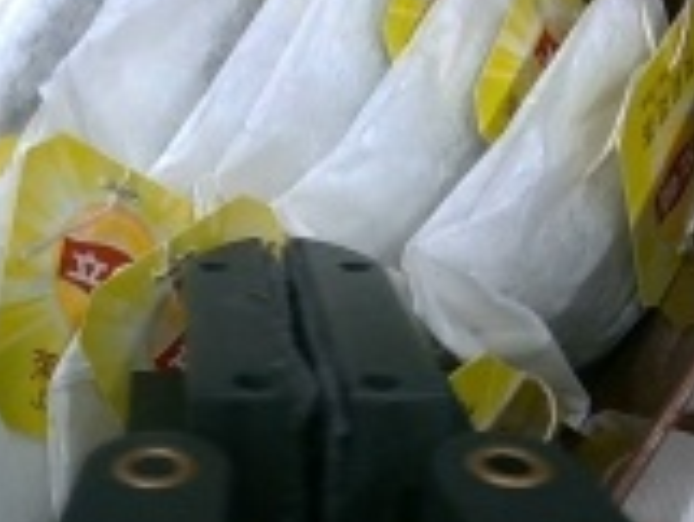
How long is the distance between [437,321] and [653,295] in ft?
0.122

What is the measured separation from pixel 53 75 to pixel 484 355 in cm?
6.3

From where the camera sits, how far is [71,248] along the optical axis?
0.336 ft

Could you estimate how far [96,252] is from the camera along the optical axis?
0.101m

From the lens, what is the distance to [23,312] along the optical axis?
10.5cm

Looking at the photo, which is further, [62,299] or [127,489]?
[62,299]

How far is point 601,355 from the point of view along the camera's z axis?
4.87 inches

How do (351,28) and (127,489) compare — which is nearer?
(127,489)

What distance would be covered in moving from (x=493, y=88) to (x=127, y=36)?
46 mm

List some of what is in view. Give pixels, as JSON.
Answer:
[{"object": "white tea bag", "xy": [131, 381]}]

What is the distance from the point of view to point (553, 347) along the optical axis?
0.108m

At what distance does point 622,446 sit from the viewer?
0.097 m

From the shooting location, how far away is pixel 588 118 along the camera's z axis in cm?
11.1

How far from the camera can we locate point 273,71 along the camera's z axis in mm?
118

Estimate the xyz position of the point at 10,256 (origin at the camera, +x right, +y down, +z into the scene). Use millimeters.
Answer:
(-39, -1, 106)

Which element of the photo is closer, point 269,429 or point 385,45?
point 269,429

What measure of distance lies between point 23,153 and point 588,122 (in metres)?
0.066

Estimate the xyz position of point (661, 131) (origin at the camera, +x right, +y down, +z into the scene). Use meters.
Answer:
(0.037, -0.015, 0.119)
